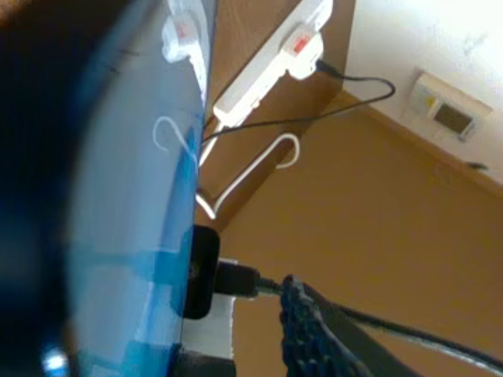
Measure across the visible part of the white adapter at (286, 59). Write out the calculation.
True size ≈ 21.0 cm
Edge pixels: (229, 127), (333, 4)
Apparent size = √((333 - 229)² + (127 - 4)²) = 161 px
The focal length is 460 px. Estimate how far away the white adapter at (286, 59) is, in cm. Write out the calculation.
Depth = focal length · true size / apparent size = 460 · 21.0 / 161 = 60.0 cm
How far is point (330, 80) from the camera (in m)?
0.92
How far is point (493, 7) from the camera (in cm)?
55.2
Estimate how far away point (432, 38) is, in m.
0.68
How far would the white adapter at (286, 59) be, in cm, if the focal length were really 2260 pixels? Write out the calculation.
Depth = focal length · true size / apparent size = 2260 · 21.0 / 161 = 294.8 cm
